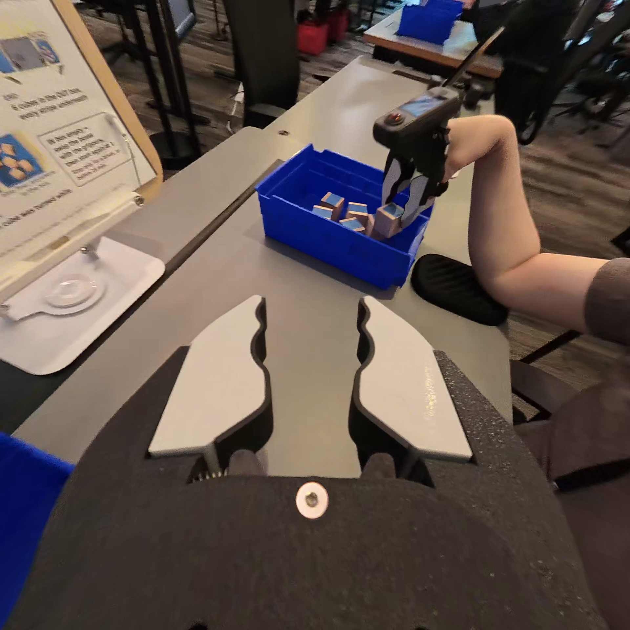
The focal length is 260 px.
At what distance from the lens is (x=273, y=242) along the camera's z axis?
0.521 meters

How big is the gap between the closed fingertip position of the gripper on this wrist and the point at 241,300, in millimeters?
316

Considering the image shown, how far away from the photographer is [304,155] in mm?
549

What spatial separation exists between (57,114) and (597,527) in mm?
702

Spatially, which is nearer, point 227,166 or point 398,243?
point 398,243

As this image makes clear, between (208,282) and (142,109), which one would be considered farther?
(142,109)

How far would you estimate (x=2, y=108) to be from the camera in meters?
0.228

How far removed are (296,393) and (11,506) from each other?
285 millimetres

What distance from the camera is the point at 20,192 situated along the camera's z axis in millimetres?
245

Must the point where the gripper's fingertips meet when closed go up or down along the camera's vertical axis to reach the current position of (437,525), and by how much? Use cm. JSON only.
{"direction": "down", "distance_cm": 4.5}

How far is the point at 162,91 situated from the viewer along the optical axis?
2.450 meters

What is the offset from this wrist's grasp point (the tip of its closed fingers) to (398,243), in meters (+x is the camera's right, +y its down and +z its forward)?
(0.182, -0.145, 0.425)

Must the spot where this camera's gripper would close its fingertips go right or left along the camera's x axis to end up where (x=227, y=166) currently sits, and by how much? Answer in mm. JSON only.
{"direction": "left", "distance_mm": 212}

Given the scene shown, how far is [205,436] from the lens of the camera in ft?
0.209

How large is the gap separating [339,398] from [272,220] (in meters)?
0.330

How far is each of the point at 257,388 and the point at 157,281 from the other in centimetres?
43.9

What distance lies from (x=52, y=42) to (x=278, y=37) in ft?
4.418

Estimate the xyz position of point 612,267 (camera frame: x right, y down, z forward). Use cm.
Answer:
(40.1, -6.4, 35.7)

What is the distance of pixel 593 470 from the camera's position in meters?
0.309

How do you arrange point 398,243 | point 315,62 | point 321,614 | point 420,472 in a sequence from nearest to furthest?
point 321,614
point 420,472
point 398,243
point 315,62

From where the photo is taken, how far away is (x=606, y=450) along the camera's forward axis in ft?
1.025

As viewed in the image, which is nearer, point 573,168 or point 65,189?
point 65,189

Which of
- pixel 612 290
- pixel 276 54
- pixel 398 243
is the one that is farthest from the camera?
pixel 276 54

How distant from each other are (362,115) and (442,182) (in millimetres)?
813

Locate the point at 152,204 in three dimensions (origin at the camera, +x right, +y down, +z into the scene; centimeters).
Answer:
(-32.8, -22.3, 53.3)

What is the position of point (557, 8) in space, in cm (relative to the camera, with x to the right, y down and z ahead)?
(120.0, -151.5, 130.6)

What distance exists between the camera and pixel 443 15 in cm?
139.4
